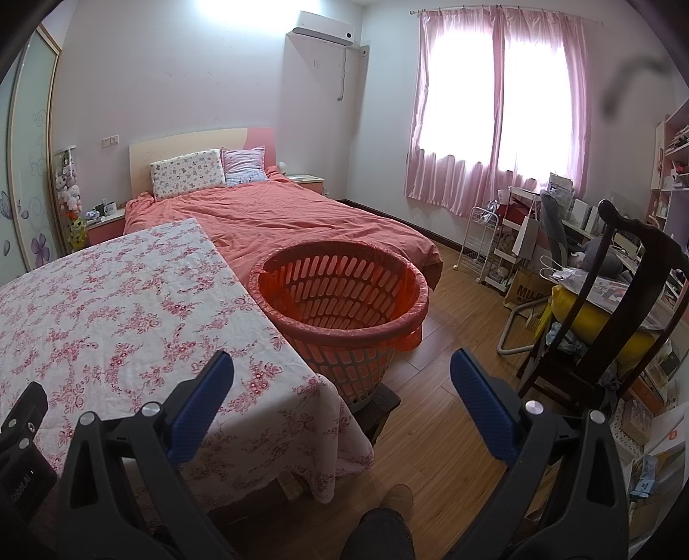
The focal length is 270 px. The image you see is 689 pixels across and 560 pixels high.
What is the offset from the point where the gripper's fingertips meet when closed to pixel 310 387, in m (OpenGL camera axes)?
(-0.029, -0.057, -0.090)

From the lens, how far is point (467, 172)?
2082 mm

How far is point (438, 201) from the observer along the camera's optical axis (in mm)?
2465

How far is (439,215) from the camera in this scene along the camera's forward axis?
2545mm

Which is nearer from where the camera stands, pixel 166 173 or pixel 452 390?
pixel 452 390

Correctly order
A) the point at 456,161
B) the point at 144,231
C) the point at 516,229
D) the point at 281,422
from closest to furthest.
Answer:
the point at 281,422 → the point at 144,231 → the point at 516,229 → the point at 456,161

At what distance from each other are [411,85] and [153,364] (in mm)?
3145

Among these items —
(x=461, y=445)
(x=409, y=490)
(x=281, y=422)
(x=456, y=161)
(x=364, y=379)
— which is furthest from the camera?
(x=456, y=161)

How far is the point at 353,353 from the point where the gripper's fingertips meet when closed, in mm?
196

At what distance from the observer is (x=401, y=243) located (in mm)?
1215

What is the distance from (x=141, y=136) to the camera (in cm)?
159.3

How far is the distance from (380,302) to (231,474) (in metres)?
0.413

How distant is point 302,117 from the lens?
2.576 m

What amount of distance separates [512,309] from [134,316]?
201.0 cm

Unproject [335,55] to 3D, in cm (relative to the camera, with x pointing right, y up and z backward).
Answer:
(-8.8, 275.4, -234.8)

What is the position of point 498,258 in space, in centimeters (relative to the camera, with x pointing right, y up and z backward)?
(128.0, 18.8, -190.2)

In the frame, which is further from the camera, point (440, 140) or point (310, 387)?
point (440, 140)

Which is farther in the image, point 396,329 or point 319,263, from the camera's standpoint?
point 319,263

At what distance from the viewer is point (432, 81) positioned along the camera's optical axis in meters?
2.005

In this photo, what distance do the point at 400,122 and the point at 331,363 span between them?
295.0cm

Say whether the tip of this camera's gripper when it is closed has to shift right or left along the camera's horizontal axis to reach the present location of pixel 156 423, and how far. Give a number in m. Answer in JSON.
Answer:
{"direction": "left", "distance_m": 0.056}

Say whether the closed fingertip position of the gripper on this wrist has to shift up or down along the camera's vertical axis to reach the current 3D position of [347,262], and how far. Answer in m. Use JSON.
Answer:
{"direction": "up", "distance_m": 0.076}

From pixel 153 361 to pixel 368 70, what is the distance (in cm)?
361.0

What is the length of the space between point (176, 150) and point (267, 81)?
1.187m

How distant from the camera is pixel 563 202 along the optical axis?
131.8 centimetres

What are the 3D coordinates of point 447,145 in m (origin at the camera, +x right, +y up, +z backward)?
(1.013, 1.313, -2.180)

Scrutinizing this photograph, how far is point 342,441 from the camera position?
27.2 cm
